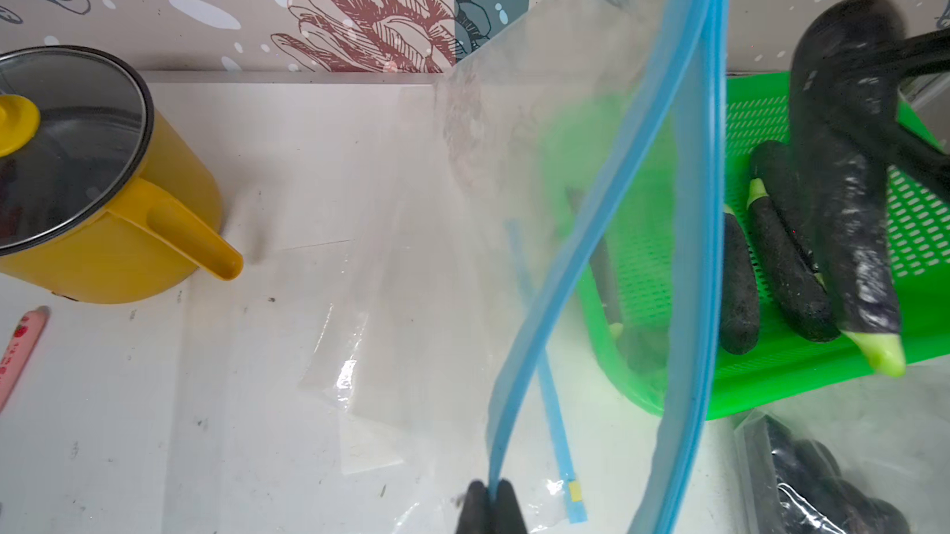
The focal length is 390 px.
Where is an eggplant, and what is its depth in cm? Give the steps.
Position in the image: (738, 337)
Endpoints: (738, 355), (743, 233)
Size in pixels = sqrt((743 - 738)^2 + (355 - 233)^2) = 122 px
Actual size: about 11.5 cm
Distance = focal length * actual size / size in pixels = 390 * 11.5 / 122 = 36.8 cm
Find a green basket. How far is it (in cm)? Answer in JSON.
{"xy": [938, 291], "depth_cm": 35.7}
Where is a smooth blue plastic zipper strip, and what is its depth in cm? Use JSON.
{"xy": [572, 489], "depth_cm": 32.4}
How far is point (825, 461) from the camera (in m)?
0.305
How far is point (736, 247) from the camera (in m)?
0.380
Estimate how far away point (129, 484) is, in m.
0.307
